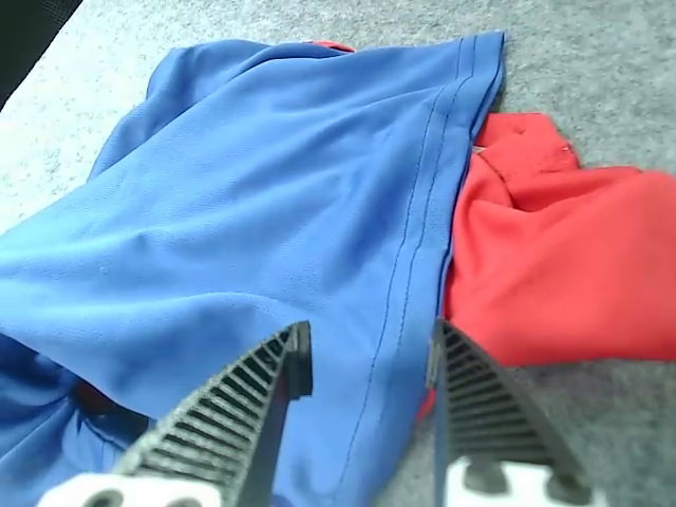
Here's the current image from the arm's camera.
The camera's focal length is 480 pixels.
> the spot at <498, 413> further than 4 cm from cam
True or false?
True.
